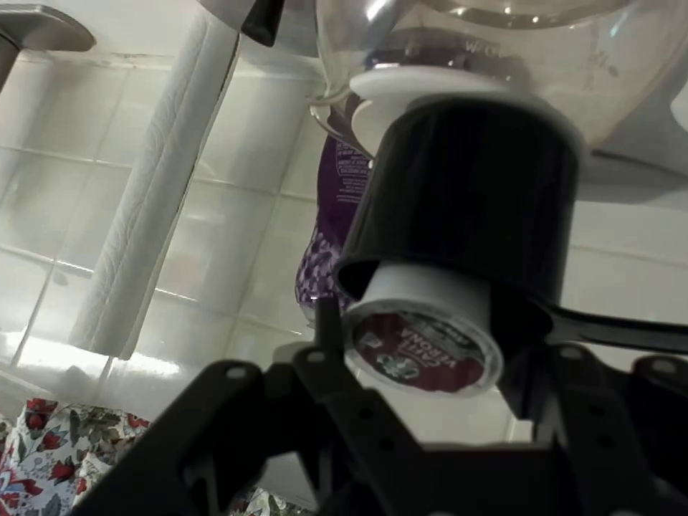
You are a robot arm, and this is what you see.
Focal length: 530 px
what is distance of the black measuring cup at 467,193 to the camera
Report lengths in centimetres.
15.5 centimeters
Is the coffee pod at 420,350 further away from the camera than the spot at 102,306?
no
distance camera the spot at 127,264
Report lengths in centimetres.
36.5 centimeters
What's the length of the vector from the coffee pod at 420,350 to the spot at 482,49 (centimetres)?
10.4 centimeters
Please compute the straight-line distance between the spot at 93,439 and the black measuring cup at 467,193. Report lengths in centimetres.
34.8 centimeters
Is it the case that the spot at 219,158 lies farther from the camera than the spot at 93,439?
yes
Camera-to-spot at 532,272 range (centimetres)?
14.7 centimeters
How far off is the spot at 102,277 from whoever took this picture (centimetres)?
36.5 centimeters
